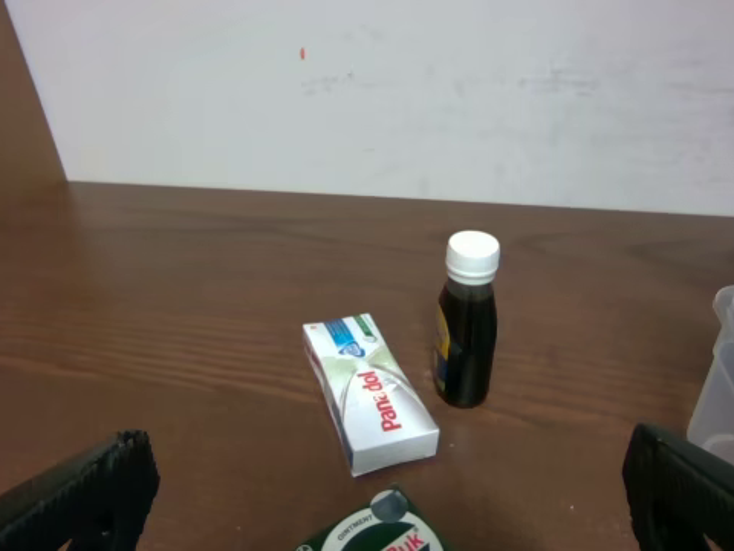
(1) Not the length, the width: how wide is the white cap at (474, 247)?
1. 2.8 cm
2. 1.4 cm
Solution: 1.
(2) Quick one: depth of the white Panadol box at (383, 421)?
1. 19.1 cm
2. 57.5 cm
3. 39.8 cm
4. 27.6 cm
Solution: 4.
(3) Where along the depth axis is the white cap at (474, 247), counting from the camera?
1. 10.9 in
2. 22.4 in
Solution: 1.
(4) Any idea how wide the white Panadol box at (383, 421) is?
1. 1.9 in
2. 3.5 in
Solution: 1.
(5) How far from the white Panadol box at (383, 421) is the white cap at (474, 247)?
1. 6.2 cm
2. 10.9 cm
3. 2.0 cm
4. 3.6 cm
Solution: 2.
